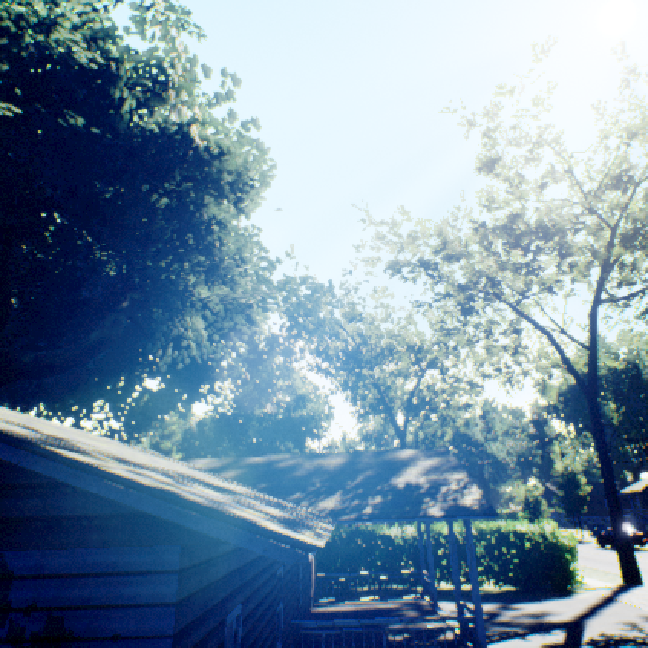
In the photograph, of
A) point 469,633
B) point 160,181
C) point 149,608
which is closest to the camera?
point 149,608

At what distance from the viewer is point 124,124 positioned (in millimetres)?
16971

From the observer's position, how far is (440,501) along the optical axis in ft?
47.1

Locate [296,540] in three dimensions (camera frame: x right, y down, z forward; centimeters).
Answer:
(-22, 174, 415)

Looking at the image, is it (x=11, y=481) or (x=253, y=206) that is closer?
(x=11, y=481)

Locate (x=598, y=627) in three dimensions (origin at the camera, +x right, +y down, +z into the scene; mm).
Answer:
(9030, 9882, 16563)

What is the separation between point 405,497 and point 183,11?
21493 mm

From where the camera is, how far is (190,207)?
65.6 ft

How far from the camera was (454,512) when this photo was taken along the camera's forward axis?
13585 mm

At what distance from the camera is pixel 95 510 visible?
16.0 feet

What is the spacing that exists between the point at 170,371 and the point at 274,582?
17.1m

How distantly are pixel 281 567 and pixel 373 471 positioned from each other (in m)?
6.22

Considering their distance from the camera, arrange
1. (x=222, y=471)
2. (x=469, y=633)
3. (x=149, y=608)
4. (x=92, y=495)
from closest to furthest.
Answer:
(x=149, y=608)
(x=92, y=495)
(x=469, y=633)
(x=222, y=471)

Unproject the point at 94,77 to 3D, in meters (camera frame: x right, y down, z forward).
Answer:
(-8.54, -9.24, 17.91)

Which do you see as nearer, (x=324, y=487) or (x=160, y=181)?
(x=324, y=487)

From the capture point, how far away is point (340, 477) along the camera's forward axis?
16.8 m

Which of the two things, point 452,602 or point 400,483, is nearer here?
point 400,483

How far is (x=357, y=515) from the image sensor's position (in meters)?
13.7

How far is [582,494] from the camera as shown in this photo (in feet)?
175

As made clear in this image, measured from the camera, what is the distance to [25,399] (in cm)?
2641

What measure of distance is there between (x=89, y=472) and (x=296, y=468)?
14117 millimetres

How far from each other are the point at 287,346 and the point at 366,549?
36.8ft

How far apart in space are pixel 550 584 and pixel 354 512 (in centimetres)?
1732
